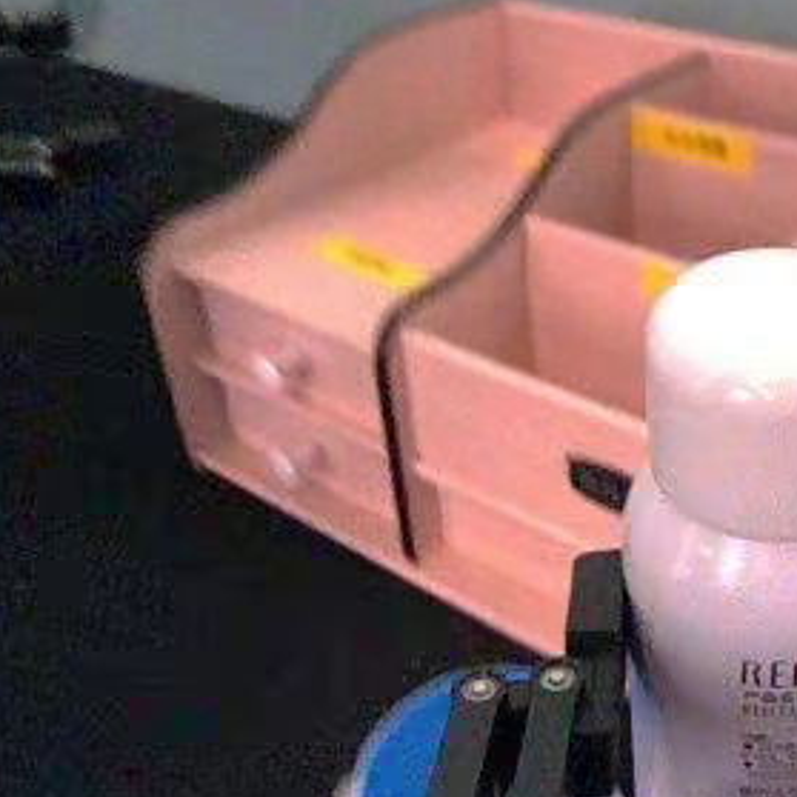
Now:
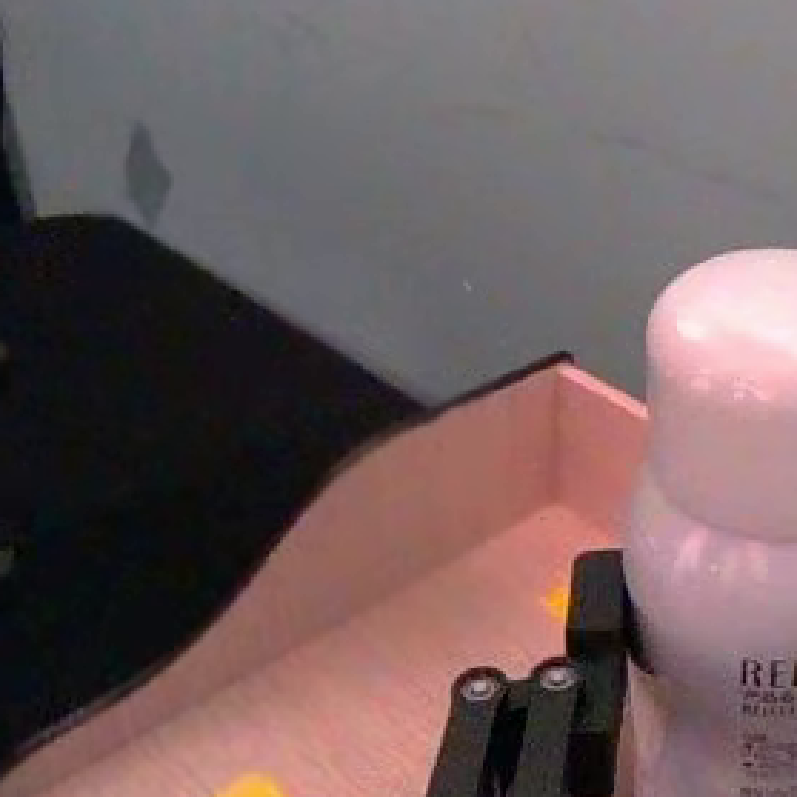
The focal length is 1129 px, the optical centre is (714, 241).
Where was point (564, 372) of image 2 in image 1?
[506, 5]
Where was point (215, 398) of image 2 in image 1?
[188, 155]
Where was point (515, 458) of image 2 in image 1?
[477, 71]
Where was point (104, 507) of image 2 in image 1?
[118, 222]
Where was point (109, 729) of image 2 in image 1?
[222, 220]
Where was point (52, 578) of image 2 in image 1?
[93, 263]
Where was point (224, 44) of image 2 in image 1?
out of view
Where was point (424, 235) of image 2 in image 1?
out of view
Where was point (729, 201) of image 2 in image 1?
out of view
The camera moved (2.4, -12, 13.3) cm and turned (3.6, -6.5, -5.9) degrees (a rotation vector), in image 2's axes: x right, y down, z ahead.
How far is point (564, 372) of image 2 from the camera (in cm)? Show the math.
Same point in image 1: (506, 5)
Lens distortion: small
Without the rotation = (506, 5) rotated by (-3.6, 6.5, 5.9) degrees = (659, 68)
Shift in y = 68 − 372 = -304 px
Pixels from centre = 68 − 241 = -173 px
Depth = (focal length × move down − pixels from centre × move ahead) ÷ shift = (1129 × (-12) − (-173) × 13.3) ÷ (-304) = (-13548 − (-2300.9)) ÷ (-304) = -11247.1 ÷ (-304) = 37.0 cm
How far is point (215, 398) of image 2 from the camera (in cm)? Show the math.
Same point in image 1: (188, 155)
Lens distortion: small
Without the rotation = (188, 155) rotated by (-3.6, 6.5, 5.9) degrees = (346, 184)
Shift in y = 184 − 398 = -214 px
Pixels from centre = 184 − 241 = -57 px
Depth = (focal length × move down − pixels from centre × move ahead) ÷ shift = (1129 × (-12) − (-57) × 13.3) ÷ (-214) = (-13548 − (-758.1)) ÷ (-214) = -12789.9 ÷ (-214) = 59.8 cm
